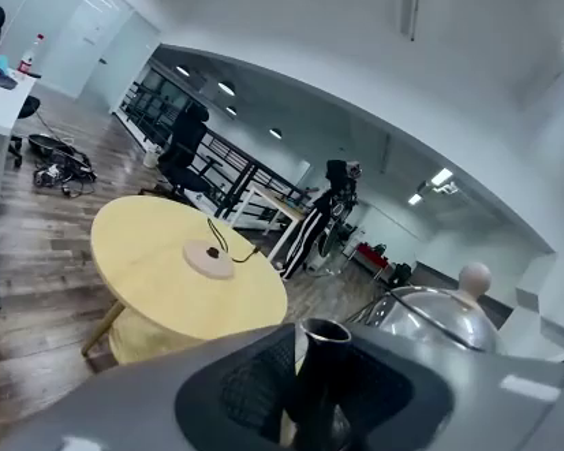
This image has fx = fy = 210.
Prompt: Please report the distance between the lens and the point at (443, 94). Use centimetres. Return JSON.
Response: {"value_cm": 161}

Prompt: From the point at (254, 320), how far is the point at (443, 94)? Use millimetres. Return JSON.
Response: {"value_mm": 2700}

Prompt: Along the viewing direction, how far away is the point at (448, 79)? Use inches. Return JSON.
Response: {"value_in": 62}

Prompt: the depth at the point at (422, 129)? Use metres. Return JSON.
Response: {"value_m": 1.70}

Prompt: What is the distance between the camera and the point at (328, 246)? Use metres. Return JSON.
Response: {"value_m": 2.45}

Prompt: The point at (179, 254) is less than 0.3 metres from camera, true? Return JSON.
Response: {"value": false}

